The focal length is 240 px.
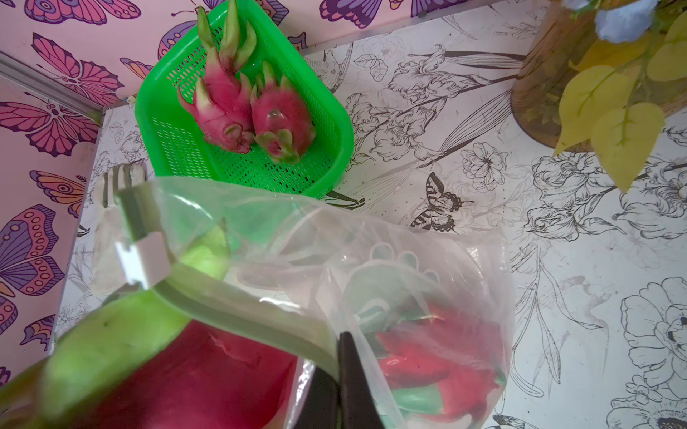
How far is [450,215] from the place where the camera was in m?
0.32

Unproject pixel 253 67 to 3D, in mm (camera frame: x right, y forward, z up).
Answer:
(-151, 435, 242)

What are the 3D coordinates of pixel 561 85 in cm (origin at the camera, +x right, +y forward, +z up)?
(22.6, 24.2, 11.8)

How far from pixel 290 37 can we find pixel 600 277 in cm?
57.0

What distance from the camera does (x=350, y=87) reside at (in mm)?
410

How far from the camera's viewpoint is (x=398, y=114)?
37.4 cm

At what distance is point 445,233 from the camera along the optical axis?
31.9 centimetres

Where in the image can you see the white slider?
[142, 260]

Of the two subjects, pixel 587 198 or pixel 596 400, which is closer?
pixel 596 400

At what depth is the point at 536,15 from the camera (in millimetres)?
345

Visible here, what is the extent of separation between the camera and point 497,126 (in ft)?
1.08

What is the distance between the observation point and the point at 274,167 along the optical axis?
0.41 metres

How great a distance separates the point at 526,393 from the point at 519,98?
1.064 feet

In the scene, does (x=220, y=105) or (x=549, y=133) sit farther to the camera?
(x=220, y=105)

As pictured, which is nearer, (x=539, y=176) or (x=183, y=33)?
(x=539, y=176)

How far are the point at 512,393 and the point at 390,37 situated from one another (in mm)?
494

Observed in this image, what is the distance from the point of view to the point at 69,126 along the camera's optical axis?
23.87 inches

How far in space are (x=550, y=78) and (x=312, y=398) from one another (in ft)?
1.14
